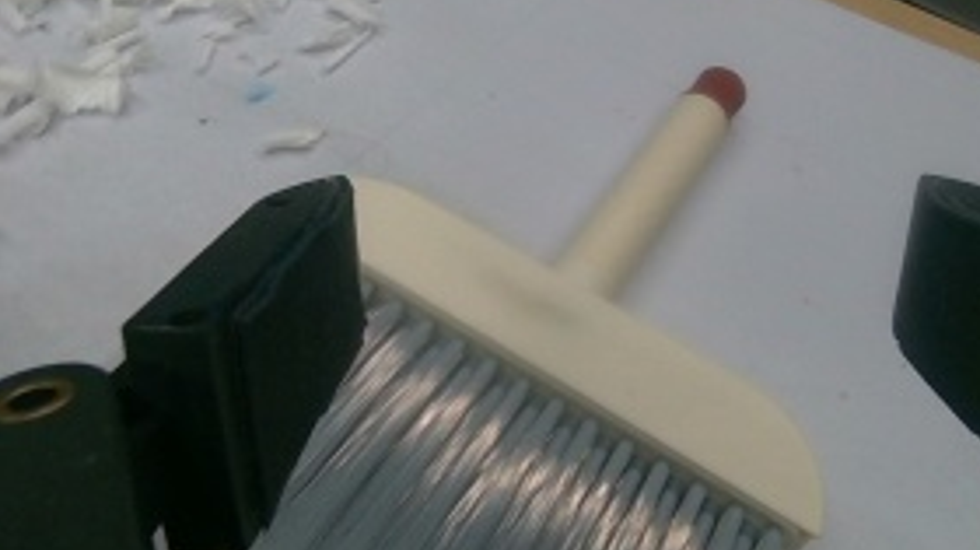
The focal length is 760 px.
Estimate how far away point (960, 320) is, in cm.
8.6
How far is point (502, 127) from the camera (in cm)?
28.2
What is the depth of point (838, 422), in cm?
22.1
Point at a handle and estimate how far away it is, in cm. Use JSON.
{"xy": [614, 239], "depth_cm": 25.0}
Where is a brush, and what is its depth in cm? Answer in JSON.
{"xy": [547, 471], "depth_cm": 18.8}
